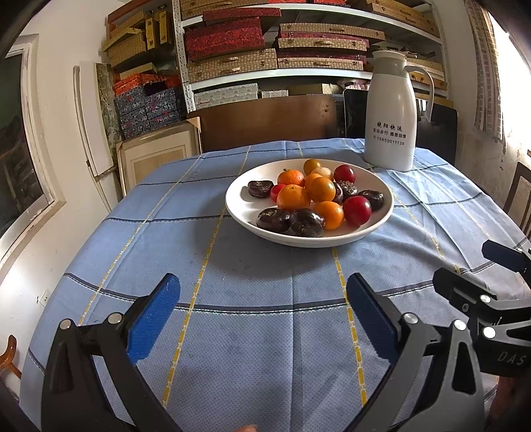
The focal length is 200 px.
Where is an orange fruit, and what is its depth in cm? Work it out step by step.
Position in the image: (331, 210)
Edge pixels: (323, 201), (338, 227)
Size in pixels = √((338 - 323)² + (227 - 201)²) = 30 px
Physical size ≈ 3.6 cm
Distance = focal length · physical size / size in pixels = 200 · 3.6 / 30 = 24.0 cm
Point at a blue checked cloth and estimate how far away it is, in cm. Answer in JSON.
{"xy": [273, 351], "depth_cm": 14.4}
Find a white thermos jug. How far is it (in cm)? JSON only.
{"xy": [391, 108], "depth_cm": 33.8}
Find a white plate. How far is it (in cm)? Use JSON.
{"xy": [244, 207], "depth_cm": 30.9}
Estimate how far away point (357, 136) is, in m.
1.05
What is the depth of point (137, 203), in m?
0.40
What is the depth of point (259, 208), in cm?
31.5
